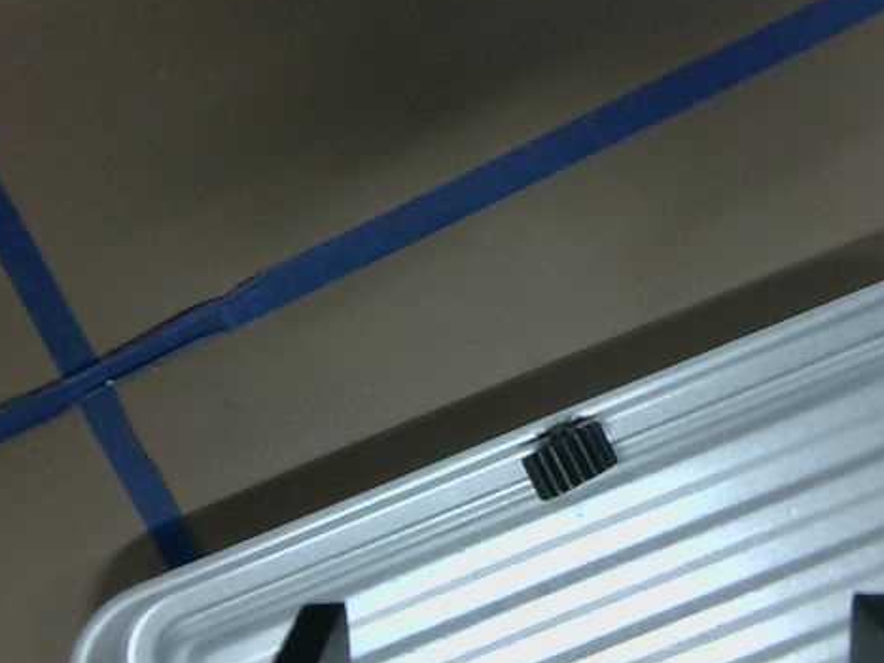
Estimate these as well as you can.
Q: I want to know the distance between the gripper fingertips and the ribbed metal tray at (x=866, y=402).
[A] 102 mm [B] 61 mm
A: A
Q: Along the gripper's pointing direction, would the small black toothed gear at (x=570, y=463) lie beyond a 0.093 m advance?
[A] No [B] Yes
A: A
